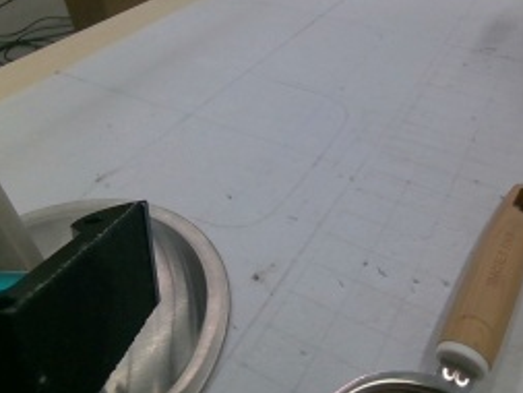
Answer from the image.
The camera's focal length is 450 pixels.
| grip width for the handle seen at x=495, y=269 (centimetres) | 2.4 |
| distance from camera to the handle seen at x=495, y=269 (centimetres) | 19.5 |
